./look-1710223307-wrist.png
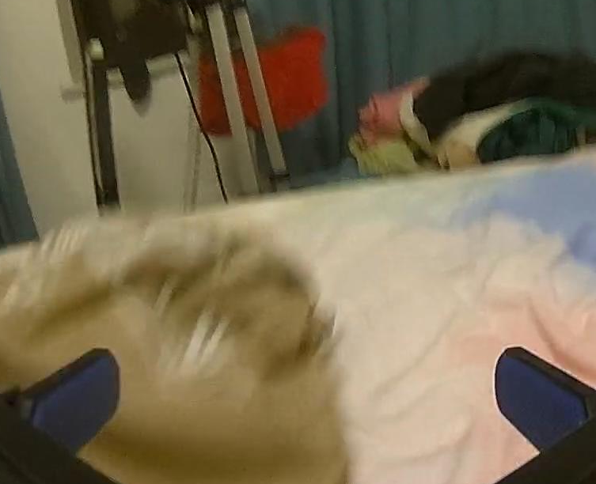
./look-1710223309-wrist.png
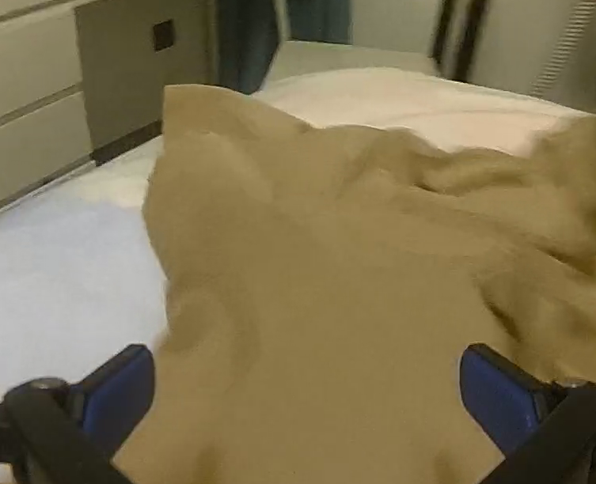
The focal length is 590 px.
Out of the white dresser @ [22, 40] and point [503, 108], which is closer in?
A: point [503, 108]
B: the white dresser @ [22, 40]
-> A
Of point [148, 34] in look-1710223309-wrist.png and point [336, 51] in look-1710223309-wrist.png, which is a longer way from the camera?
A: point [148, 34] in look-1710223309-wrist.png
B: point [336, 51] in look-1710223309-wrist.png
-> A
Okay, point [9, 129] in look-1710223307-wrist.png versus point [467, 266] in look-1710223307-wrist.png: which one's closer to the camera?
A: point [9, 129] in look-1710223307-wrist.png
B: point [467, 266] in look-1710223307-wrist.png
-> B
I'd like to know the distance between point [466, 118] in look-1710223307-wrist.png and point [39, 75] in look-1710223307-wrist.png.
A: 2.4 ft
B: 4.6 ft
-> B
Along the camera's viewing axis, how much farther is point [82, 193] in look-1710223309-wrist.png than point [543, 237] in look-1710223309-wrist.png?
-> 0.3 ft
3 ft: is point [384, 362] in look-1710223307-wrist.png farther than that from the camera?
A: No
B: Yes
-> A
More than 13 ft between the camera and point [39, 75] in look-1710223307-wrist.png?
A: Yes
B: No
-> B
